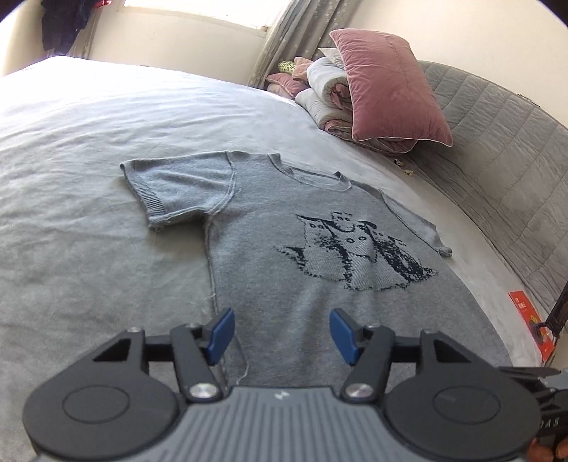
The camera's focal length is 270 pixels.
What's the range from the camera to the spot at pixel (x=201, y=45)? I need it in millimetres. Answer: 1746 mm
Hey, which is nearer the camera, the pink pillow @ (x=386, y=89) or the grey bedsheet @ (x=88, y=231)? Answer: The grey bedsheet
Tell me if the spot at pixel (x=307, y=375) is nearer to the camera than 77 mm. Yes or no? Answer: No
Distance of the quilted grey headboard @ (x=497, y=177) from the lens? I need it in millimetres. Answer: 746 mm
When you look at this picture and think about how far things are from the camera, which would you say is nearer, the spot at pixel (x=474, y=152) or the spot at pixel (x=374, y=271)? Answer: The spot at pixel (x=374, y=271)
camera to the spot at pixel (x=462, y=97) distance pls
I need it in millimetres. Answer: 921 mm
Which is the more distant of the spot at pixel (x=206, y=254) and the spot at pixel (x=159, y=266)? Answer: The spot at pixel (x=206, y=254)
